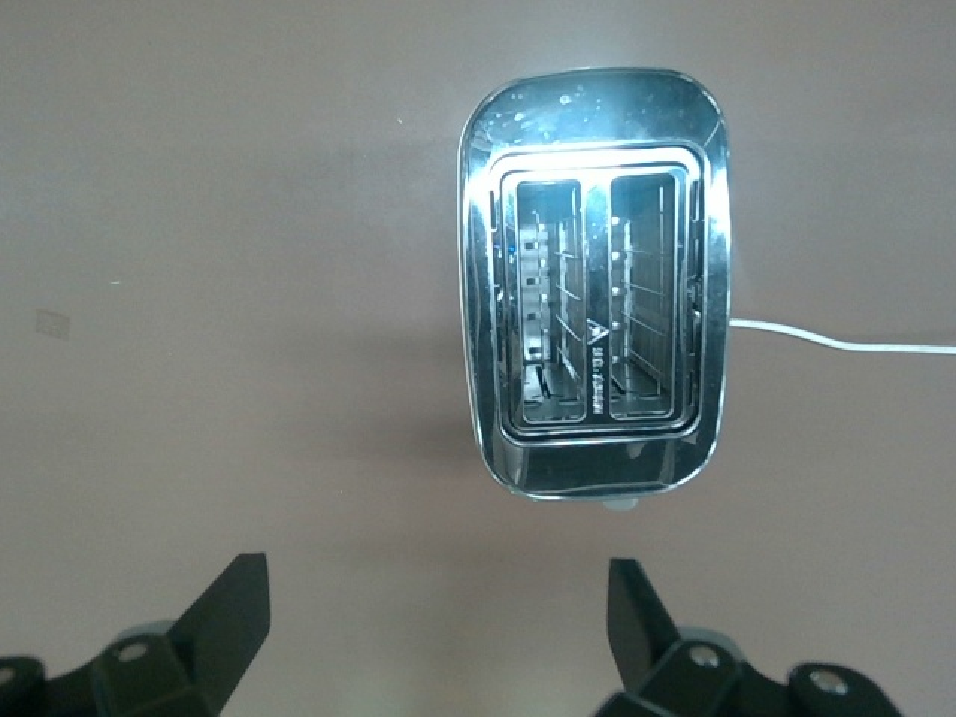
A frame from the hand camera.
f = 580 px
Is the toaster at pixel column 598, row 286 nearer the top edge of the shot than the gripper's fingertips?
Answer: Yes.
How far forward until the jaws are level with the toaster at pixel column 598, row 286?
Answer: Around 18 cm to go.
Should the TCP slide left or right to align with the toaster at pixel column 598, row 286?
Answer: The toaster at pixel column 598, row 286? right.
